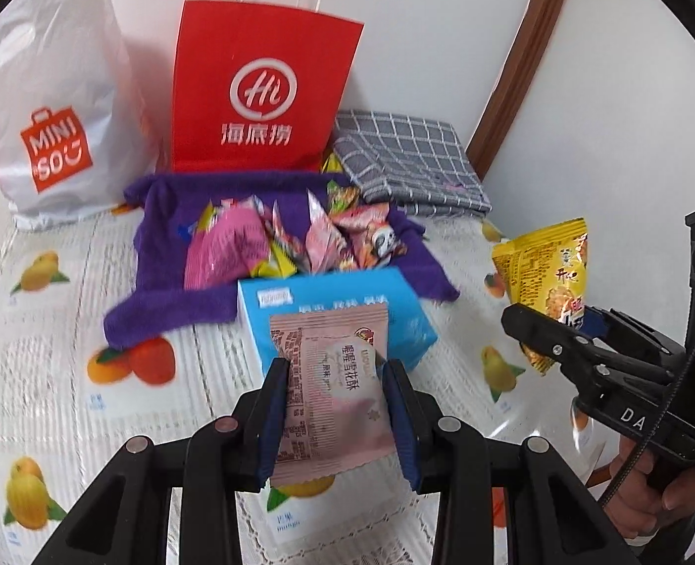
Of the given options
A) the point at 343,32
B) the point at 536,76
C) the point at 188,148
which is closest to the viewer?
the point at 343,32

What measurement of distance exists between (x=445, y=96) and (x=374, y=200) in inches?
15.12

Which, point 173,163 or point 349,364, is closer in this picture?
point 349,364

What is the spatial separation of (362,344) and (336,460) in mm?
47

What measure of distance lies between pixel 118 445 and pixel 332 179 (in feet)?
1.403

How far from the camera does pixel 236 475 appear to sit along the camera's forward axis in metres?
0.061

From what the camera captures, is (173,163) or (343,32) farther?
(173,163)

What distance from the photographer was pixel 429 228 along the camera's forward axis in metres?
0.493

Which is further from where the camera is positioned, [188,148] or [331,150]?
[331,150]

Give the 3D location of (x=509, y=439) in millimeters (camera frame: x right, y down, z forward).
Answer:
(174, 164, 257)

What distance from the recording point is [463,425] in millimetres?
75

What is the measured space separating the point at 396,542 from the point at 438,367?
0.595 ft

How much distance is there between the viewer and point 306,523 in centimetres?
16.5

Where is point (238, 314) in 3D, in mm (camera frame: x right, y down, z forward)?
(-91, 26, 242)

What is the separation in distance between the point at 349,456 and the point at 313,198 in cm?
31.1

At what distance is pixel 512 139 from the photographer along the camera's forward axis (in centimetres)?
63.2

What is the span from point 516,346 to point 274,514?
1.141 feet

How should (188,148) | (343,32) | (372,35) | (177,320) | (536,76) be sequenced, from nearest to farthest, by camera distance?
(177,320) < (343,32) < (188,148) < (372,35) < (536,76)

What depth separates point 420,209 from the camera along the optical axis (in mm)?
485

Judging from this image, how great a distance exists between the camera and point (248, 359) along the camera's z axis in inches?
9.56

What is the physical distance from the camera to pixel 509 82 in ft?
1.791

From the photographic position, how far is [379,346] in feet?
0.402

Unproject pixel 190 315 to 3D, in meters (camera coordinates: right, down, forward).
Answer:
(-0.137, 0.028, 0.241)
